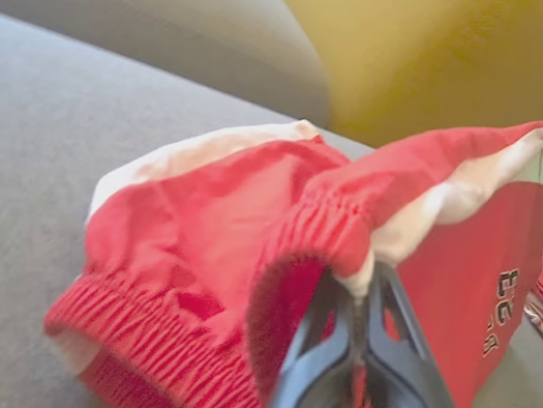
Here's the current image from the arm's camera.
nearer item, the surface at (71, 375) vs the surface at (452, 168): surface at (452, 168)
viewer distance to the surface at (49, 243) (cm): 20.4
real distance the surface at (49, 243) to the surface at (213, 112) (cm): 18.3
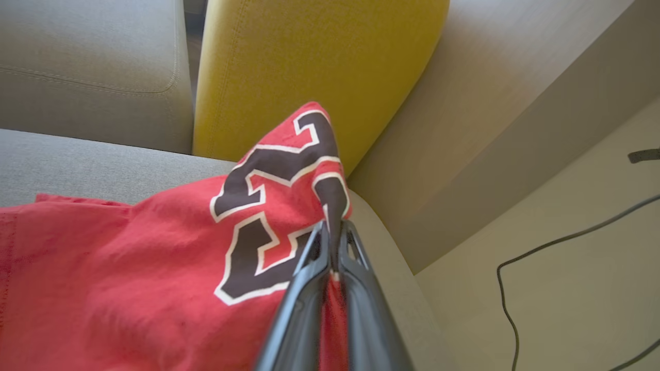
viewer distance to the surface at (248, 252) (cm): 14.3
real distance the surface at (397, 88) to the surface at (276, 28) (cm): 19.5
